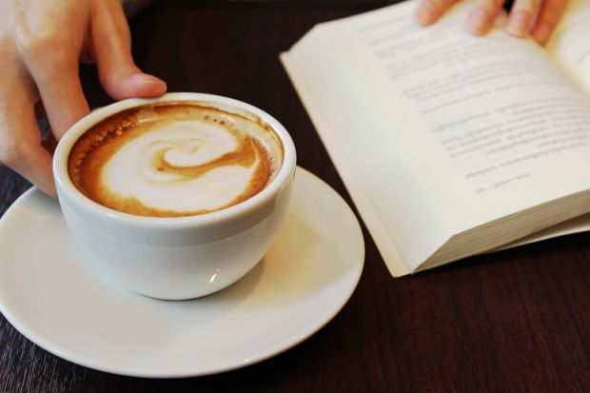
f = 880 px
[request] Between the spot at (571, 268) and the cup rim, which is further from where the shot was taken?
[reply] spot at (571, 268)
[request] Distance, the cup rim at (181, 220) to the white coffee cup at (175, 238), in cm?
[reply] 0.8
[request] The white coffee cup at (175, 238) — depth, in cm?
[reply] 34.4
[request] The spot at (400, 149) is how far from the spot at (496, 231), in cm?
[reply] 7.1
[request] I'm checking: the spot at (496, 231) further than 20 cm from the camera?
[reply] Yes.
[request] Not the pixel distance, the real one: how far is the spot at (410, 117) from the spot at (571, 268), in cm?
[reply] 11.9
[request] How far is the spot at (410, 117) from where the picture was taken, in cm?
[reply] 48.3
